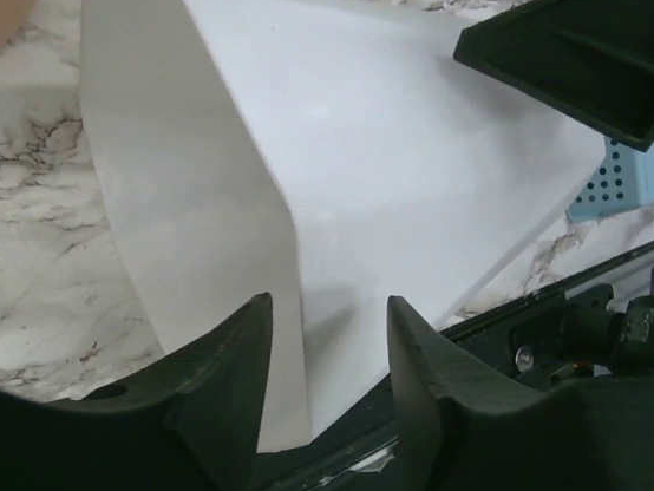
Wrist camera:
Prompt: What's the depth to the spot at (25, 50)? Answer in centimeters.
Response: 28.3 cm

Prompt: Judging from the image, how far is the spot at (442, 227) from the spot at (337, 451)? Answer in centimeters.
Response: 27.3 cm

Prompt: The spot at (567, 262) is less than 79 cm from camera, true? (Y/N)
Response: Y

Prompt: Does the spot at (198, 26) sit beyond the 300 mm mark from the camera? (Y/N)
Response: N

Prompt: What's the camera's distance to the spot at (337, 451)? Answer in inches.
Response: 15.3 in

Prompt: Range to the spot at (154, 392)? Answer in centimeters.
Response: 7.3 cm

